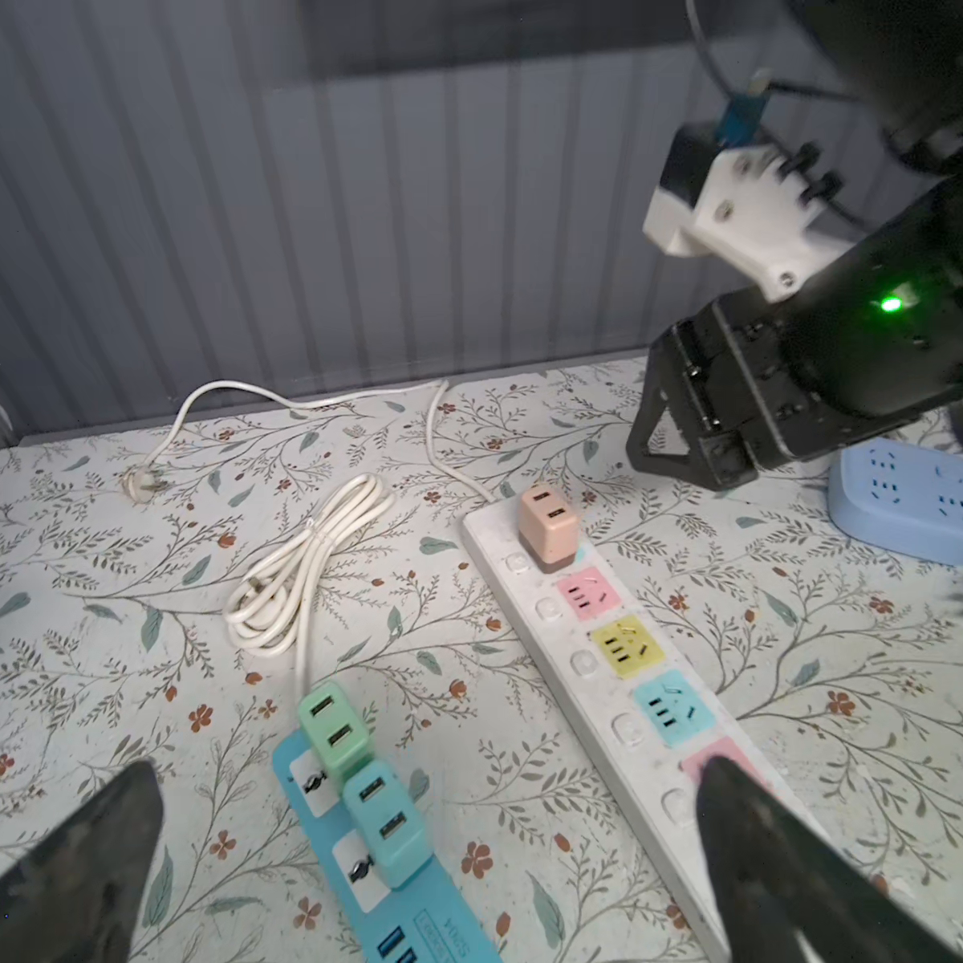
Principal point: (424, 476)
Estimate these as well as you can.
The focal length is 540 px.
- Write the position of the blue cube socket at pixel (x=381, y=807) relative to the camera as x, y, z, in inches, using the axes x right, y down, z forward.
= (-0.8, 5.5, 9.8)
